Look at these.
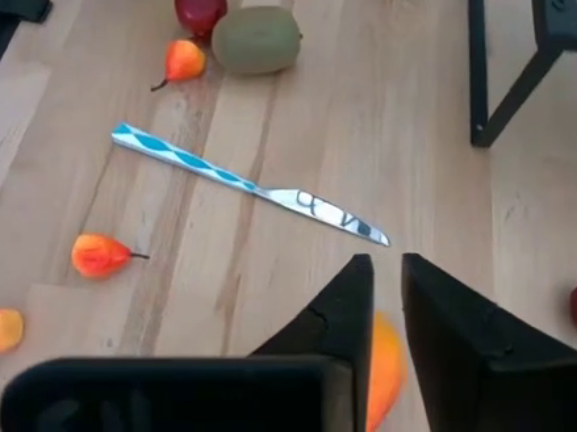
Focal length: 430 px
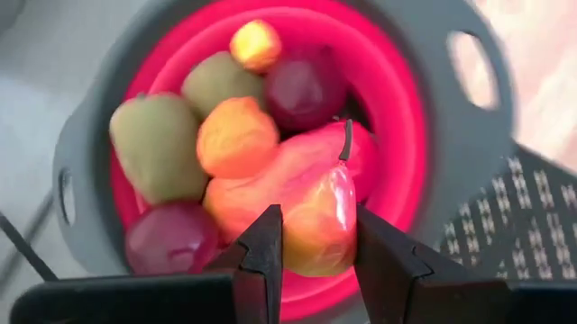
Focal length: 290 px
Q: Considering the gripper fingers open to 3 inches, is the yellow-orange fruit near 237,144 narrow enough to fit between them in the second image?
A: Yes.
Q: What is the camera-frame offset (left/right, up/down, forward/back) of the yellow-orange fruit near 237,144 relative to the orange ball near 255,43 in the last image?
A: Left by 0.2 inches / down by 2.3 inches / back by 1.0 inches.
